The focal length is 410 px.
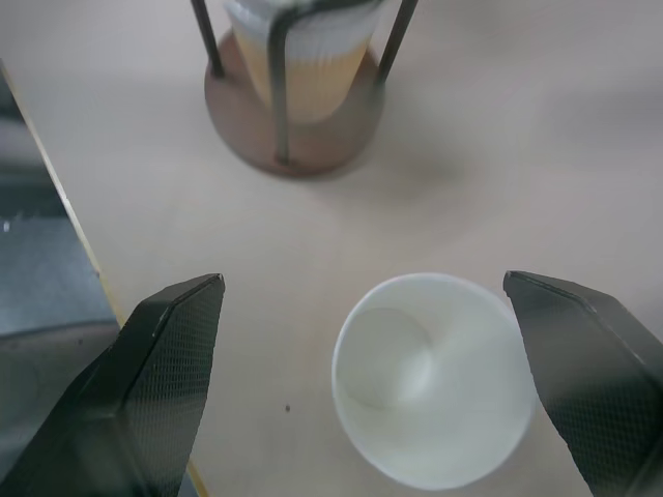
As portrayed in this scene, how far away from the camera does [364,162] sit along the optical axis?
0.243m

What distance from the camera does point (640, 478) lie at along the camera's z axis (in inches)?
2.47

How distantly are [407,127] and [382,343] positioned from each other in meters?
0.129

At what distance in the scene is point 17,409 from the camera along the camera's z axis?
0.305m

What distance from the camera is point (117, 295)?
0.731ft

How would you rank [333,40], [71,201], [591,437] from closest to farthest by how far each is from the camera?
[591,437] < [333,40] < [71,201]

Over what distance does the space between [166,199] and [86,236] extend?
0.048m

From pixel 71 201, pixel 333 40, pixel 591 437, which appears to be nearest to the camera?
pixel 591 437

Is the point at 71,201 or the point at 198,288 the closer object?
the point at 198,288

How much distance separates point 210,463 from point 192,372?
0.520ft

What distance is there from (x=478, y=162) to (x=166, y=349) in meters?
0.229

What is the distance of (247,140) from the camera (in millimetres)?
235

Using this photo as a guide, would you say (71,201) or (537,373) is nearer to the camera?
(537,373)

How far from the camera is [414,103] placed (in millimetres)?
250

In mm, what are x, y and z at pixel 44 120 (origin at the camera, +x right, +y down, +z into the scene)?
(-163, -75, 233)

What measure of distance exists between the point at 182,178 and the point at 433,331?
164 millimetres

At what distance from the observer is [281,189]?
23.7cm

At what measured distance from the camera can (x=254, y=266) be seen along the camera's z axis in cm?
22.9

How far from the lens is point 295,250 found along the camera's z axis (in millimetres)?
232

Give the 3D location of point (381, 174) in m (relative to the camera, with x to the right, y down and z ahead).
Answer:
(0.033, -0.045, 0.243)

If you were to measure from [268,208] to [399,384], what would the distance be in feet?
0.396

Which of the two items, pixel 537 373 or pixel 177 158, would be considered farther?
pixel 177 158

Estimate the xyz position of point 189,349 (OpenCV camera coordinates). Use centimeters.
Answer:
(-2.7, 1.9, 8.0)
